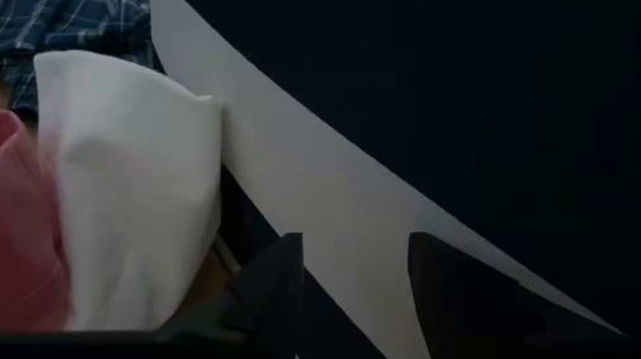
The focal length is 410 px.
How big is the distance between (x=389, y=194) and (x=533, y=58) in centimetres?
5.1

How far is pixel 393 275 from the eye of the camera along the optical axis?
0.399 ft

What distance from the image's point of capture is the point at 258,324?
61mm

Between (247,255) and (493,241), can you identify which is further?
(247,255)

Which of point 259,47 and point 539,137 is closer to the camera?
point 539,137

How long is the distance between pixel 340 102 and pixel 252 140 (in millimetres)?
57

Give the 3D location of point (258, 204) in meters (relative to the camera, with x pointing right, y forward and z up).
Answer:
(-0.027, 0.180, -0.011)

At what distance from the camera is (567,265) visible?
8.0cm

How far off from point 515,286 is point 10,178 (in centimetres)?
15.1

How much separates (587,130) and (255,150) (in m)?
0.120

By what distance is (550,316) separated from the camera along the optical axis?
63 millimetres

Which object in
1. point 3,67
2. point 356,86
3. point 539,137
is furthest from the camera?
point 3,67

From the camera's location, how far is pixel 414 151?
10.3 cm

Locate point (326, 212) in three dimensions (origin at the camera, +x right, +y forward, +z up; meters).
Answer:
(0.002, 0.139, -0.011)

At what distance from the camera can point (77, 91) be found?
0.166 metres

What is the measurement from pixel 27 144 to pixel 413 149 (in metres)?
0.144

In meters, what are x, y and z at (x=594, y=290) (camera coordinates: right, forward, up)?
(0.052, 0.078, -0.021)

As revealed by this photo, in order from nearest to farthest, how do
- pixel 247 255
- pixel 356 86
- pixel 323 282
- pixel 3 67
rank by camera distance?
1. pixel 356 86
2. pixel 323 282
3. pixel 247 255
4. pixel 3 67

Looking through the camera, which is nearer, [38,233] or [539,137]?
[539,137]

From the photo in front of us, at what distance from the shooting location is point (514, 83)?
80mm

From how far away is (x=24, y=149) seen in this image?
0.148m

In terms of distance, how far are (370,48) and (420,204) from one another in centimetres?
4.3

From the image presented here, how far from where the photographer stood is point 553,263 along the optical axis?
0.082m
